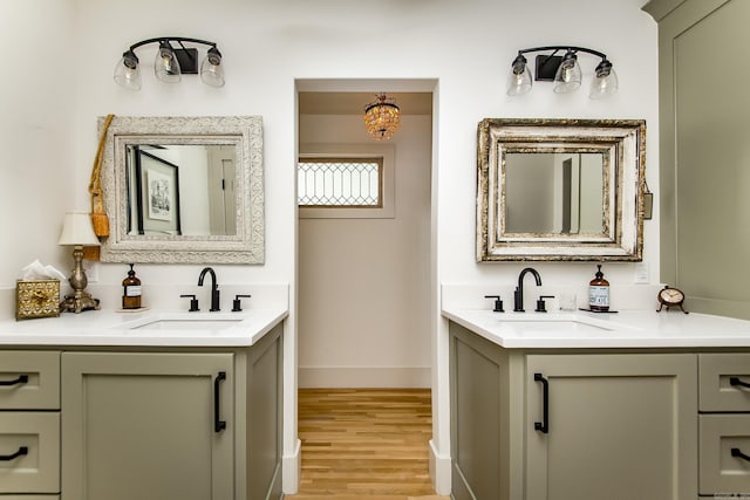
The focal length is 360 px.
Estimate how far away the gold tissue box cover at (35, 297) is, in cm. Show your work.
Endpoints: (15, 300), (60, 300)
Actual span ≈ 18.7 cm
Span in the image = 60 - 15 = 45 px
Distance = focal length × actual span / span in the image = 360 × 18.7 / 45 = 149.6 cm
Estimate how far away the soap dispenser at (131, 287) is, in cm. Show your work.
Endpoints: (131, 263), (131, 309)
Actual span ≈ 22.2 cm
Span in the image = 309 - 263 = 46 px
Distance = focal length × actual span / span in the image = 360 × 22.2 / 46 = 173.7 cm
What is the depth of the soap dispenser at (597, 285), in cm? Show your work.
Endpoints: (599, 264), (599, 311)
Actual span ≈ 23.0 cm
Span in the image = 311 - 264 = 47 px
Distance = focal length × actual span / span in the image = 360 × 23.0 / 47 = 176.2 cm
